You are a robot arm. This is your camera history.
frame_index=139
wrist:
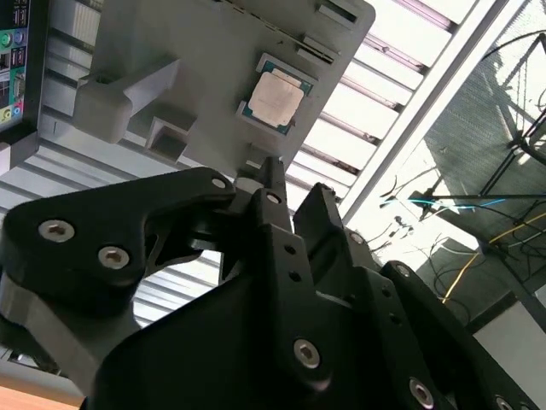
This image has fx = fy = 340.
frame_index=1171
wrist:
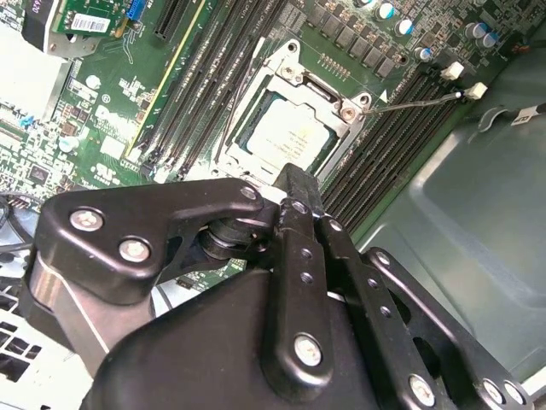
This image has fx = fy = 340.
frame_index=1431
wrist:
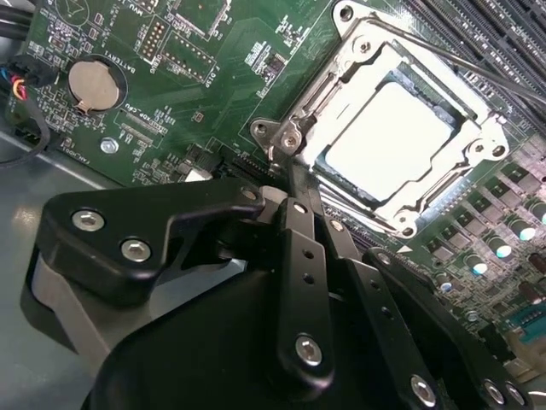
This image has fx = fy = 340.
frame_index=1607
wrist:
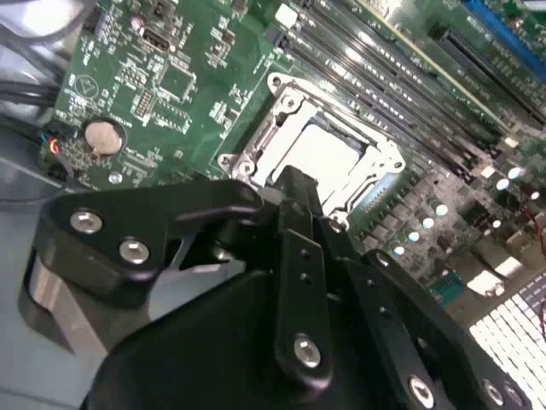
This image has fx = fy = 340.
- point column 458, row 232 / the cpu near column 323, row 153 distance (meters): 0.128
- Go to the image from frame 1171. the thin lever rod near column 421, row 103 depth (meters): 0.214
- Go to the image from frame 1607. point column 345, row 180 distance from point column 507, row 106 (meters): 0.104
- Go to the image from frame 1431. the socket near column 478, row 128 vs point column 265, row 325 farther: socket near column 478, row 128
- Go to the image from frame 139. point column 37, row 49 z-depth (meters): 0.303
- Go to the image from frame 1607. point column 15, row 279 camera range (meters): 0.149
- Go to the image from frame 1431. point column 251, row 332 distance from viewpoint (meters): 0.072
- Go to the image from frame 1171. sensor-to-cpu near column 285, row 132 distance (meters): 0.218
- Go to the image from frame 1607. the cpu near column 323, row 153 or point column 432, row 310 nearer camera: point column 432, row 310
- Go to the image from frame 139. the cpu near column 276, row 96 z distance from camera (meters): 0.314
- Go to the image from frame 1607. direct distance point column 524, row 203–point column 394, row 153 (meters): 0.100
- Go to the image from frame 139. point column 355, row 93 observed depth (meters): 0.330
